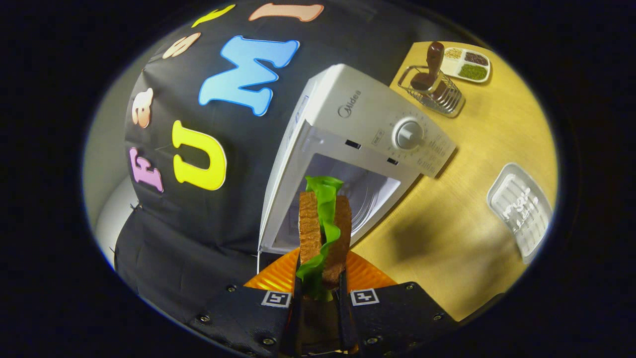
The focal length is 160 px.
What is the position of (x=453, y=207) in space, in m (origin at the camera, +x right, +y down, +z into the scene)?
(0.221, 0.046, 0.187)

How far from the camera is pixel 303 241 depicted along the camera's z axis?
10.6 centimetres

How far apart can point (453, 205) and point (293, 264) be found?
0.842 ft

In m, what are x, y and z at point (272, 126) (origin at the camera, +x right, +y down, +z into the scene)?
(-0.155, -0.214, 0.490)

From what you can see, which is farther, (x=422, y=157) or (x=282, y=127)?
(x=282, y=127)

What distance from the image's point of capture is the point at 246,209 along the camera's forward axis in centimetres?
66.4

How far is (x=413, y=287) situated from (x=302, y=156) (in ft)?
0.599

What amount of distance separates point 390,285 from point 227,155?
2.046 ft

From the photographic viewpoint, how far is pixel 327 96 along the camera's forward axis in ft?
0.412

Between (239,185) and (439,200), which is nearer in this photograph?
(439,200)

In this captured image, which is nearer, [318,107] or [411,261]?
[318,107]

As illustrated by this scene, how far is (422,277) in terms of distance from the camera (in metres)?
0.189

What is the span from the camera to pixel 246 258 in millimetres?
693

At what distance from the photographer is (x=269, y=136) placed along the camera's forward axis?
1.669 ft

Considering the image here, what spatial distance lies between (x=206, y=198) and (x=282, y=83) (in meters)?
0.636

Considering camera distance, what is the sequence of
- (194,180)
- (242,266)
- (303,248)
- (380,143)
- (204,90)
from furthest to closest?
(242,266) → (194,180) → (204,90) → (380,143) → (303,248)

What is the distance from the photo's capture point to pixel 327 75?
121 millimetres

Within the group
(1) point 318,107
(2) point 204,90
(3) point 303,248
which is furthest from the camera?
(2) point 204,90

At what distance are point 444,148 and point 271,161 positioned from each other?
0.527 metres

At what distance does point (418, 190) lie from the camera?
26.9cm

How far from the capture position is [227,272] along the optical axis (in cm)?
66.3

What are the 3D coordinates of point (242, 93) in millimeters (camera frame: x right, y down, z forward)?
(-254, -338, 409)

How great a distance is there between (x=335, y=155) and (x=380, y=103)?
0.096 meters
